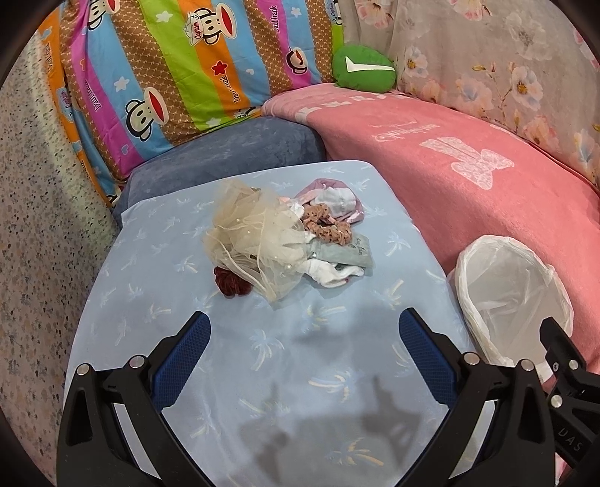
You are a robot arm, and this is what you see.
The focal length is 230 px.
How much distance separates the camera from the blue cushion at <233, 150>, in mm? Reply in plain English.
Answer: The camera sees the blue cushion at <233, 150> at a depth of 711 millimeters.
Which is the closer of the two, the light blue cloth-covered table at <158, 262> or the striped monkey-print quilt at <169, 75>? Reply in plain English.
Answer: Of the striped monkey-print quilt at <169, 75> and the light blue cloth-covered table at <158, 262>, the one nearer the lens is the light blue cloth-covered table.
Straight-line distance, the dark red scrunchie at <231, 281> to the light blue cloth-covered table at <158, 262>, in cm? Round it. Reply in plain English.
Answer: The Euclidean distance from the dark red scrunchie at <231, 281> to the light blue cloth-covered table at <158, 262> measures 19 centimeters.
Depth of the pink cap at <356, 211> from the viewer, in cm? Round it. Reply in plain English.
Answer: The distance between the lens and the pink cap at <356, 211> is 37 centimeters.
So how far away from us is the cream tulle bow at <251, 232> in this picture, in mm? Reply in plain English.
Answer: The camera is separated from the cream tulle bow at <251, 232> by 291 millimeters.
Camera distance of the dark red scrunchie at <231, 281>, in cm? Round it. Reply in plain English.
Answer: From the viewpoint of this photo, the dark red scrunchie at <231, 281> is 30 centimeters away.
